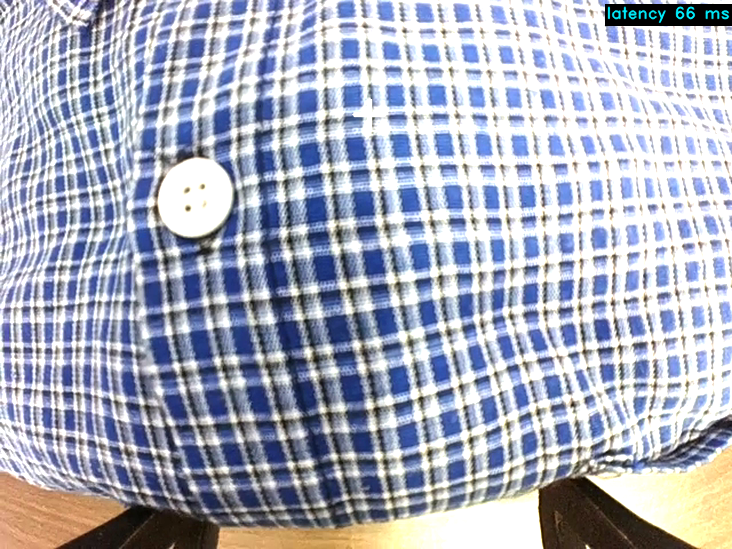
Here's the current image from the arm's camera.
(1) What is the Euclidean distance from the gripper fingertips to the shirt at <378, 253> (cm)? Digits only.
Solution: 6.4
